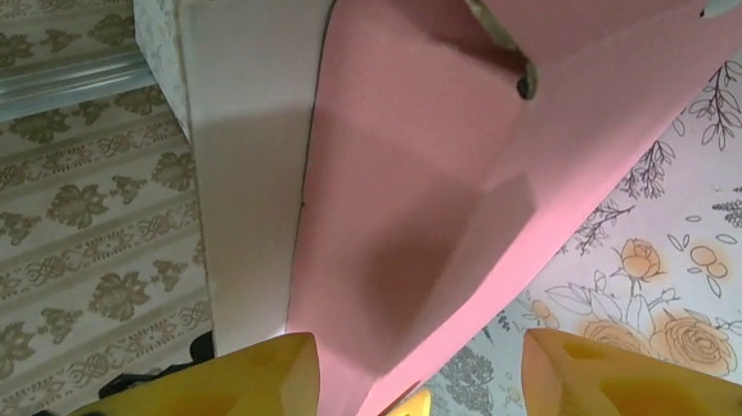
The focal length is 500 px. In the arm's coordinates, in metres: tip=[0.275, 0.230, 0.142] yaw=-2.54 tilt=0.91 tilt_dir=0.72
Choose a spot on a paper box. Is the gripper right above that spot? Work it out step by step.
Paper box: at (387, 191)
Where the gripper would land: (729, 148)
Gap right in the image ≈ -0.006 m
Gap up in the image ≈ 0.034 m, after correcting for the viewing angle (in raw pixels, the point is below the landing spot)
Image right, in the arm's axes = (cos(yaw), sin(yaw)) = (cos(-2.54), sin(-2.54)) = (-0.824, -0.566)
Image up, in the arm's axes = (-sin(yaw), cos(yaw)) = (0.566, -0.824)
Move = gap right × image right + gap up × image up = -0.006 × (-0.824, -0.566) + 0.034 × (0.566, -0.824) = (0.024, -0.025) m
New position = tip + move = (0.275, 0.230) + (0.024, -0.025) = (0.299, 0.205) m
Length of the move = √(0.024² + (-0.025)²) = 0.035 m
Lined up (within 0.02 m)? 0.035 ≥ 0.02, so no
